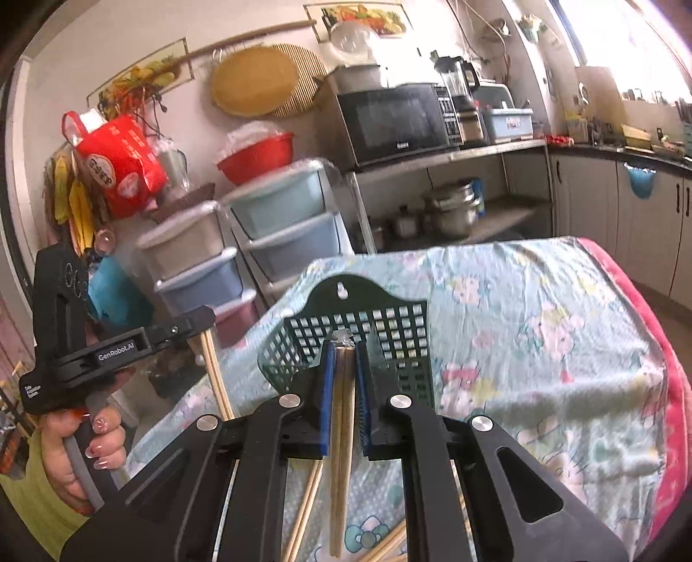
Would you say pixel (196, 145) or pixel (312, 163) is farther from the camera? pixel (196, 145)
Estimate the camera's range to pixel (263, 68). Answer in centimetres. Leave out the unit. 80.8
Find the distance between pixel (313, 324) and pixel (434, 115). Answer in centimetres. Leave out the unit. 89.7
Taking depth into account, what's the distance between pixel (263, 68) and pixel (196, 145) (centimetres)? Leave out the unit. 43.6
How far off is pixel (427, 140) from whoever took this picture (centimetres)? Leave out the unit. 81.1
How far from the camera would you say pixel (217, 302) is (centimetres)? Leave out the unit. 83.5
